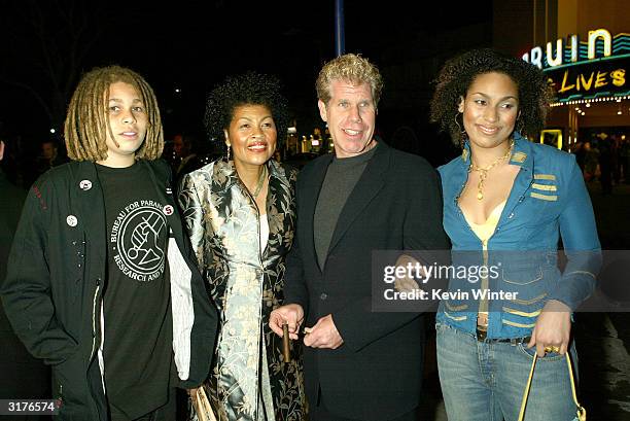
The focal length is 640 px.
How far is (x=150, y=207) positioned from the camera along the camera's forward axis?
2.85 meters

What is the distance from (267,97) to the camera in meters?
3.62

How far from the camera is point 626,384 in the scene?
517 cm

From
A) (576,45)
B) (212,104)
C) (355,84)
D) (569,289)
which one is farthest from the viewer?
(576,45)

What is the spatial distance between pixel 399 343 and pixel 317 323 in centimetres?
37

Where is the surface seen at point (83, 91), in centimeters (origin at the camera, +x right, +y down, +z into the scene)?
(-103, -53, 286)

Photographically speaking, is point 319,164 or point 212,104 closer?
point 319,164

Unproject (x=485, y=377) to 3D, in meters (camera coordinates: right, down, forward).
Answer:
(0.71, 0.69, 2.65)

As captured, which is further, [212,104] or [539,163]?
[212,104]

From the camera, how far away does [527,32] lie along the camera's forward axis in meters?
23.2

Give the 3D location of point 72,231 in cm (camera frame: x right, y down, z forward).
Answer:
(-99, 8, 260)

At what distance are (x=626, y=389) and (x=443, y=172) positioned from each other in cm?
320

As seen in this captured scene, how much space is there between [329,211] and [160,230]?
772mm

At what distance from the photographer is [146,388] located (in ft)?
9.29

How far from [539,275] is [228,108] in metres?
1.93

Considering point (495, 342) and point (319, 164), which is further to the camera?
point (319, 164)

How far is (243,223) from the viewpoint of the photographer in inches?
132

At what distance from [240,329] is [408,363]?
941mm

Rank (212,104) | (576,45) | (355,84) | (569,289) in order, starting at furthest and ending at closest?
1. (576,45)
2. (212,104)
3. (355,84)
4. (569,289)

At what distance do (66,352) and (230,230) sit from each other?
106 cm

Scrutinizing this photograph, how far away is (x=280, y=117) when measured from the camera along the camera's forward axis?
3859 mm

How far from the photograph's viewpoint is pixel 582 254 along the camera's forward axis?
2.58m

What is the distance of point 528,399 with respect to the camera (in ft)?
8.32
